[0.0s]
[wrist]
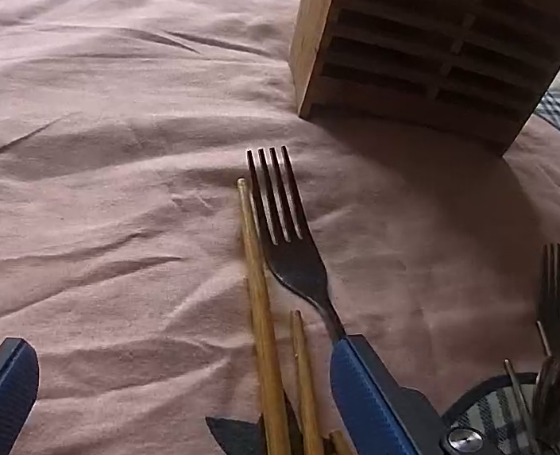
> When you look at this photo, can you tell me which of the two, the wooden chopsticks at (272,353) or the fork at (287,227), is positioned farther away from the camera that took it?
the fork
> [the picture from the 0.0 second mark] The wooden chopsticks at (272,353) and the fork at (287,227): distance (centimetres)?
approx. 5.9cm
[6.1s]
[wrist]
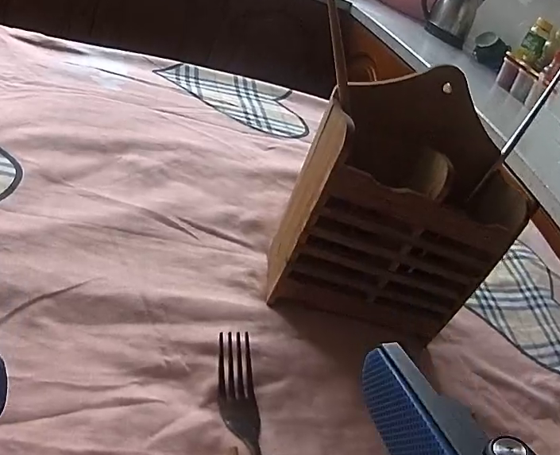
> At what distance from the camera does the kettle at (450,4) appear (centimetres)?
approx. 143.6cm
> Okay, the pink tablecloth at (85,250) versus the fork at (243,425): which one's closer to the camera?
the fork
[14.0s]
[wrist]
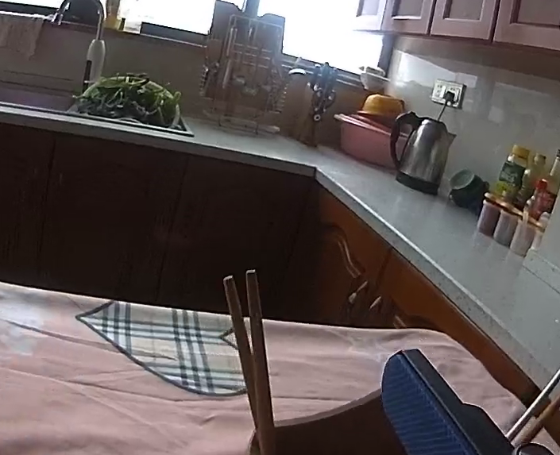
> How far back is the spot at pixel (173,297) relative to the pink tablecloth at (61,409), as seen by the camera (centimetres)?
approx. 106.0cm
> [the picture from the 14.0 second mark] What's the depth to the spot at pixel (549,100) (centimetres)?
approx. 124.9cm
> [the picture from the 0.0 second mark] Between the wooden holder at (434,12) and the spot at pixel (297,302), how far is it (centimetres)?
approx. 14.9cm
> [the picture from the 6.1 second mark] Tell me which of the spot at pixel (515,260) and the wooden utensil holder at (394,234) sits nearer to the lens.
the wooden utensil holder at (394,234)
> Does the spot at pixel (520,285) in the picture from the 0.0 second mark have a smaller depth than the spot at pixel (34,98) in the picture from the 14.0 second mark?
yes
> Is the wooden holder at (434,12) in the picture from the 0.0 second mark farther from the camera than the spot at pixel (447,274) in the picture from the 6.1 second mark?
no
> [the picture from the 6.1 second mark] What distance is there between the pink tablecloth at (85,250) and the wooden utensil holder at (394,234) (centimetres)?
approx. 20.1cm
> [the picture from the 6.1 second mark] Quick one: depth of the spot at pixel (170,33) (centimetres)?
approx. 130.2cm
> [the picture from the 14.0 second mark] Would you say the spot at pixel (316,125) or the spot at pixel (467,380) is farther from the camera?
the spot at pixel (316,125)
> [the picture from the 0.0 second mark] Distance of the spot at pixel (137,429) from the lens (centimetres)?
approx. 13.5cm
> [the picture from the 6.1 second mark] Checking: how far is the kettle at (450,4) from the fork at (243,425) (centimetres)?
approx. 156.3cm
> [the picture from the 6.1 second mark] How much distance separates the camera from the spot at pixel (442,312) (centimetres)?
approx. 35.4cm
